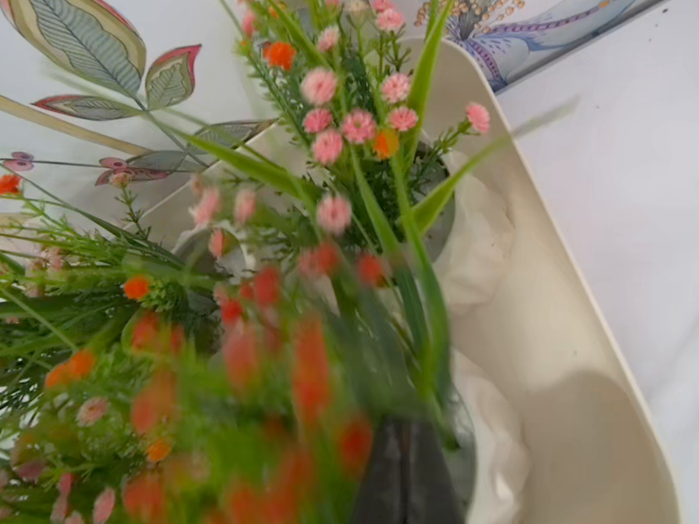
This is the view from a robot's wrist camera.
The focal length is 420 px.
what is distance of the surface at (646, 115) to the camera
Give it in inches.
~8.2 in.
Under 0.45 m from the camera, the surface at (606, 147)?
Yes.
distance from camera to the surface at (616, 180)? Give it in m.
~0.214 m.
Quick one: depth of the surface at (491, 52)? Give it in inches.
~9.6 in.
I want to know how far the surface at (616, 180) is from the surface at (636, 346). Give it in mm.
~82 mm.
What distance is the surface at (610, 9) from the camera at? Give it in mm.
~227 mm.
